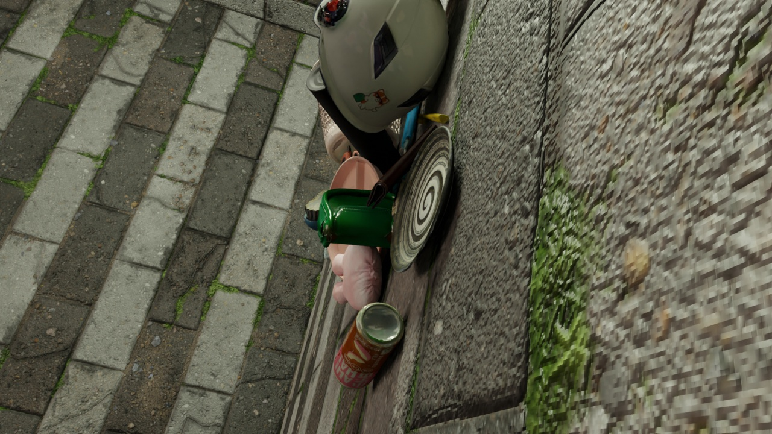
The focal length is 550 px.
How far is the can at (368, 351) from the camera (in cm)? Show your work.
Edge pixels: (390, 305), (347, 387)
True size parallel to the image plane ≈ 11.5 cm
Size in pixels = √((390 - 347)² + (387 - 305)²) = 93 px
Depth = focal length · true size / size in pixels = 550 · 11.5 / 93 = 68.0 cm
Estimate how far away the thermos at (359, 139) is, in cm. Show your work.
Edge pixels: (307, 78), (396, 162)
True size parallel to the image plane ≈ 21.4 cm
Size in pixels = √((396 - 307)² + (162 - 78)²) = 122 px
Depth = focal length · true size / size in pixels = 550 · 21.4 / 122 = 96.5 cm
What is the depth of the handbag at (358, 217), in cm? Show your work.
Edge pixels: (316, 221), (392, 221)
True size parallel to the image plane ≈ 11.4 cm
Size in pixels = 392 - 316 = 76 px
Depth = focal length · true size / size in pixels = 550 · 11.4 / 76 = 82.5 cm
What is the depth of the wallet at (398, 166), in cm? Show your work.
Edge pixels: (436, 126), (367, 205)
True size parallel to the image plane ≈ 14.9 cm
Size in pixels = √((436 - 367)² + (205 - 126)²) = 105 px
Depth = focal length · true size / size in pixels = 550 · 14.9 / 105 = 78.0 cm
